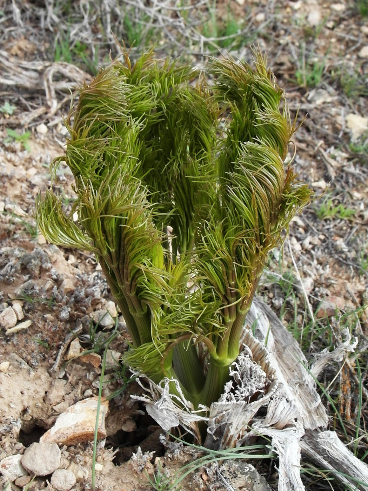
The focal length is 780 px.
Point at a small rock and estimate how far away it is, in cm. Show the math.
Pixel: (78, 423)
Endpoints: (40, 441), (108, 406)
Apparent size = √((108 - 40)² + (441 - 406)²) = 76 px
Real size ≈ 6.6 cm
Distance = focal length · real size / apparent size = 780 · 6.6 / 76 = 67.7 cm
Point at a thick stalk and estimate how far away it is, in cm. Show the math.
Pixel: (188, 368)
Endpoints: (180, 342), (192, 401)
Apparent size = √((192 - 180)² + (401 - 342)²) = 60 px
Real size ≈ 5.1 cm
Distance = focal length · real size / apparent size = 780 · 5.1 / 60 = 66.3 cm
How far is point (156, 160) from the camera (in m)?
0.642
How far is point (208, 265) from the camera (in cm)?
57.3
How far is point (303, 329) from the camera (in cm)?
79.8
